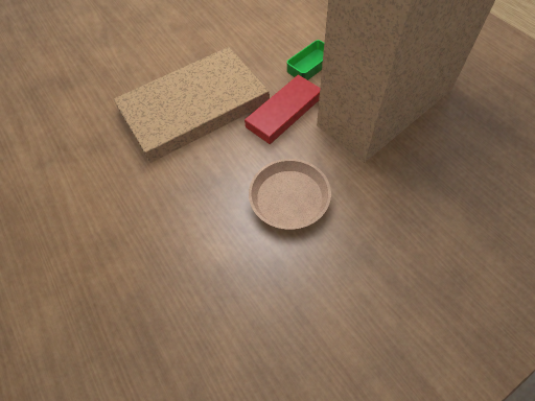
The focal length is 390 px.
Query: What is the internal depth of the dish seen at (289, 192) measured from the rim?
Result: roughly 1.4 cm
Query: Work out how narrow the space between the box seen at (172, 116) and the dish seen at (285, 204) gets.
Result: roughly 9.8 cm
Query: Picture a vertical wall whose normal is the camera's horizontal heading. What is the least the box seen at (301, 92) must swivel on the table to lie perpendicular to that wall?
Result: roughly 47°
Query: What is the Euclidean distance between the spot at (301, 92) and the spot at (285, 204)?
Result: roughly 17.1 cm
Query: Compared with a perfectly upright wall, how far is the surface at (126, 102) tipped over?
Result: roughly 90°
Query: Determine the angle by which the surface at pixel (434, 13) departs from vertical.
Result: roughly 0°
